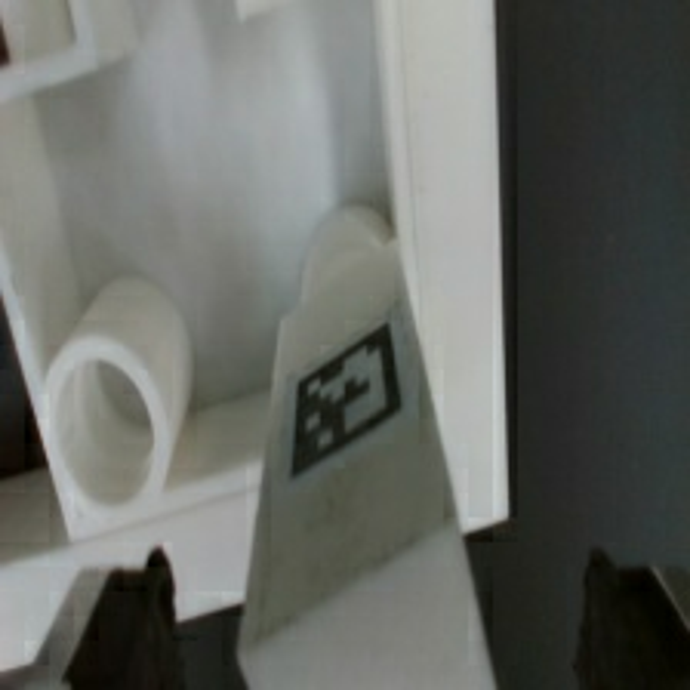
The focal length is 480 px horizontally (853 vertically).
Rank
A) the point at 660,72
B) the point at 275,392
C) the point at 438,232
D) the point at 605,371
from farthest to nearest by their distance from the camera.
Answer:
the point at 605,371 → the point at 660,72 → the point at 438,232 → the point at 275,392

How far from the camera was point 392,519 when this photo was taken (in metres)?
0.068

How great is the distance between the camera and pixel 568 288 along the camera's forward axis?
156 millimetres

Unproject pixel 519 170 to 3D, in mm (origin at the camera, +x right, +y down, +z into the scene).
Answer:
(51, -29, 147)

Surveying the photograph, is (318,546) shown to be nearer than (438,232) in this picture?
Yes

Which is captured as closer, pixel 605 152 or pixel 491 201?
pixel 491 201

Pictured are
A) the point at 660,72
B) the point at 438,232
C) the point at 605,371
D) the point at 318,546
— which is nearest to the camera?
the point at 318,546

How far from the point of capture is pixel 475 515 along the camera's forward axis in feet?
0.456

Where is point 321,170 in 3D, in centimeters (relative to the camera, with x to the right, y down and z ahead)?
(-0.8, -2.8, 14.2)

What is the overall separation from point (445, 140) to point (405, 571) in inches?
2.70

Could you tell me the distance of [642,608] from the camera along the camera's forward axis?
2.80 inches

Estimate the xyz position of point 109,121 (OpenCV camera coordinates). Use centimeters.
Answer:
(-6.7, -3.4, 13.7)

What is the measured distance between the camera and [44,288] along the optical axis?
0.433 feet

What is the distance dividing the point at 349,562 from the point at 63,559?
109 mm

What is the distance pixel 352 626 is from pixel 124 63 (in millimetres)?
112

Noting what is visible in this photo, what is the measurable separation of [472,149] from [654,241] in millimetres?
77

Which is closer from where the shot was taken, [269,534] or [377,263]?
[269,534]

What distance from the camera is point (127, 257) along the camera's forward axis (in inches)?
5.74

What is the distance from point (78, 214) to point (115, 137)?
0.70 inches

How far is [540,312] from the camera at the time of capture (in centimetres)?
15.8

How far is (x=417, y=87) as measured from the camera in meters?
0.113

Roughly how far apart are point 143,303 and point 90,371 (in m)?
0.020

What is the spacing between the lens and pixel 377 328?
0.324 feet
